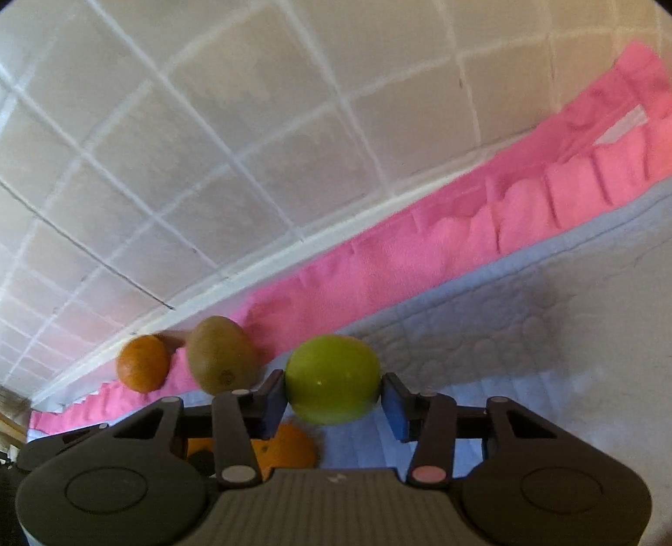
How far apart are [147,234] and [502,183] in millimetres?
252

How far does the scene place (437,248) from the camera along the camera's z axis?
203mm

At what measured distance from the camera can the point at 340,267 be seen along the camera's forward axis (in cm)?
23.4

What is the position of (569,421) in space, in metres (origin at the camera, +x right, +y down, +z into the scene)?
(0.120, 0.073, 0.121)

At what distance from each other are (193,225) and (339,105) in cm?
13.1

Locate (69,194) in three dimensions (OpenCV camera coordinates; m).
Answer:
(-0.188, -0.060, 0.168)

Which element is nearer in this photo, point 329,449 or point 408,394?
point 408,394

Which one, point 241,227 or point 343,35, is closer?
point 343,35

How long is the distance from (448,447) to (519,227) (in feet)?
0.535

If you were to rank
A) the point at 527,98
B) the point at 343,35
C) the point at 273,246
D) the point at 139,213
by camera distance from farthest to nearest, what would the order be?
the point at 273,246, the point at 139,213, the point at 527,98, the point at 343,35

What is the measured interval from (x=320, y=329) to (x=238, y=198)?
0.106 m

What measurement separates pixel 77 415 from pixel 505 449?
1.594 ft

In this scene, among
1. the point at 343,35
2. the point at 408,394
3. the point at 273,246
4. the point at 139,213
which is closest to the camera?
the point at 408,394

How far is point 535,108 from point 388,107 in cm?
11.1

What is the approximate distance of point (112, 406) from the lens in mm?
286

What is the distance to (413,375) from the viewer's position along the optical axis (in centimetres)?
17.6

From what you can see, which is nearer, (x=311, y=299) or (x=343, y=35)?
(x=343, y=35)

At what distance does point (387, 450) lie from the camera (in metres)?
0.159

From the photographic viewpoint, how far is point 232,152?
0.182m

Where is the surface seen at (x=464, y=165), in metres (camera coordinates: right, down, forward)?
(0.090, -0.078, 0.211)

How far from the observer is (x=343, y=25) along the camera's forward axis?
0.133m

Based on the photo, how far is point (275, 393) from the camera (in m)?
0.114

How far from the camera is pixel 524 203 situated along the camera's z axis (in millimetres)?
177
